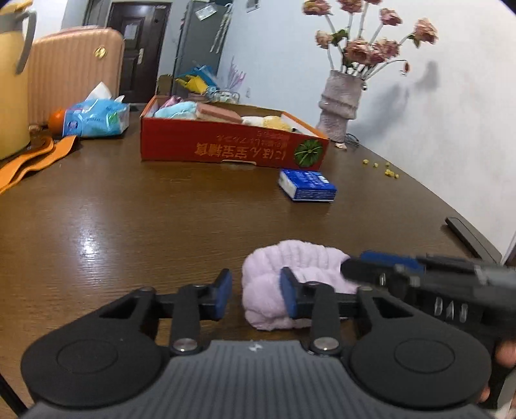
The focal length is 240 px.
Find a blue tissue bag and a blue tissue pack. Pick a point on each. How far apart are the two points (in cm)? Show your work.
Blue tissue bag: at (96, 117), depth ≈ 35.9 cm
Blue tissue pack: at (308, 185), depth ≈ 33.1 cm
Gap in the image plane ≈ 40.5 cm
Depth gap = 35.9 − 33.1 = 2.8 cm
Total distance = √(gap in the image plane² + depth gap²) = √(40.5² + 2.8²) = 40.6 cm
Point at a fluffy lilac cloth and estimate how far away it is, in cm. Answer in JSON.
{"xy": [273, 274], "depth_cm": 16.3}
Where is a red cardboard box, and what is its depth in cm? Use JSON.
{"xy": [226, 148], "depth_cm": 37.0}
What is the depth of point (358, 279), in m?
0.17
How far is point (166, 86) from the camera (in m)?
3.55
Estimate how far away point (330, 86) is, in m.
0.69
